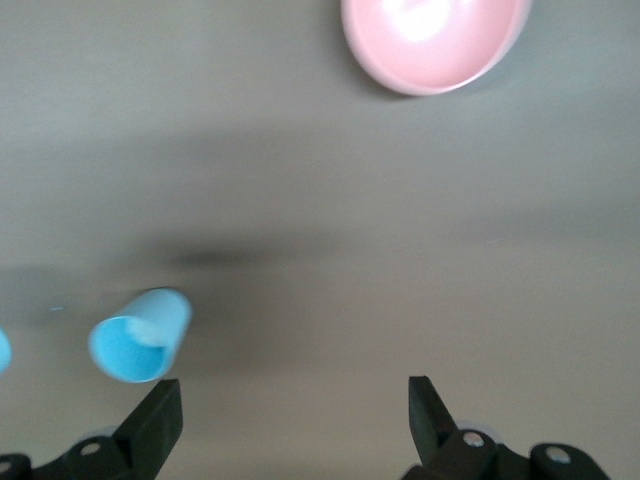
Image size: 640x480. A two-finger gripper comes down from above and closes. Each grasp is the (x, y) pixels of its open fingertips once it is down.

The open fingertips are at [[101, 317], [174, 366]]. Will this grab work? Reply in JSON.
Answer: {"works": true}

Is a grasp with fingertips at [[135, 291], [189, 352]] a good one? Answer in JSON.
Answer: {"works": true}

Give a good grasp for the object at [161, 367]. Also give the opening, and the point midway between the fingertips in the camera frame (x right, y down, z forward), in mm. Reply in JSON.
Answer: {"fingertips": [[118, 299], [186, 349]], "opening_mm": 90, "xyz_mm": [-182, 90, 415]}

